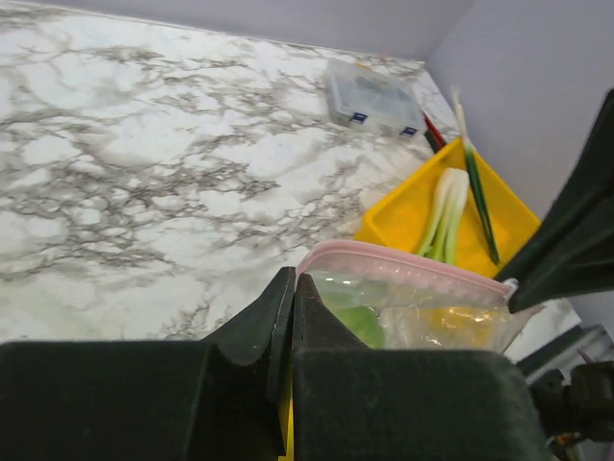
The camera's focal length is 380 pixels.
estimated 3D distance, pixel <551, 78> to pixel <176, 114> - 74cm
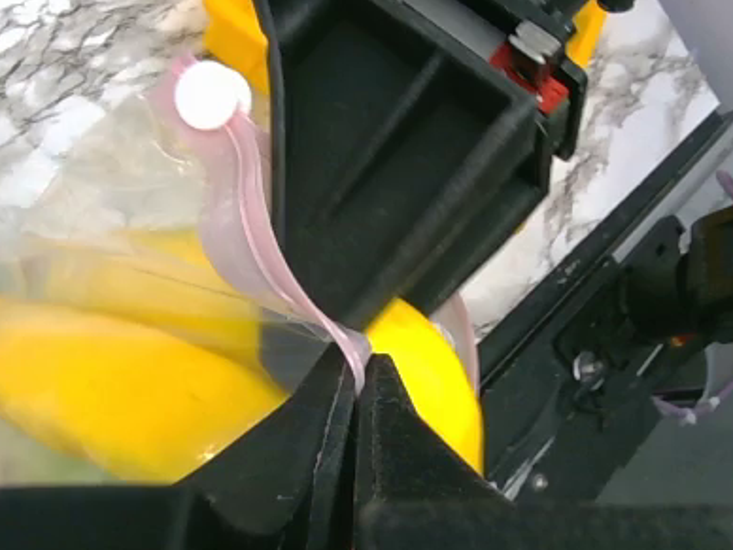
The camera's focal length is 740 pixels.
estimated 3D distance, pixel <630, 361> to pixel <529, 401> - 11cm
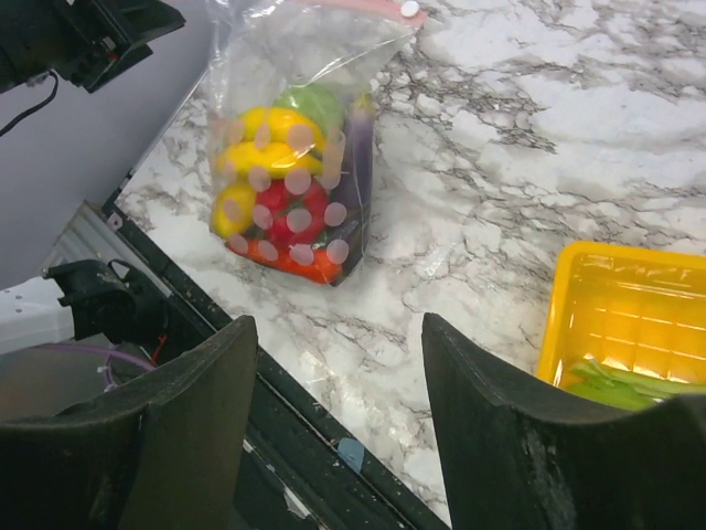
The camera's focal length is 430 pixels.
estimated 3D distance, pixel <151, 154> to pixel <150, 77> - 12cm
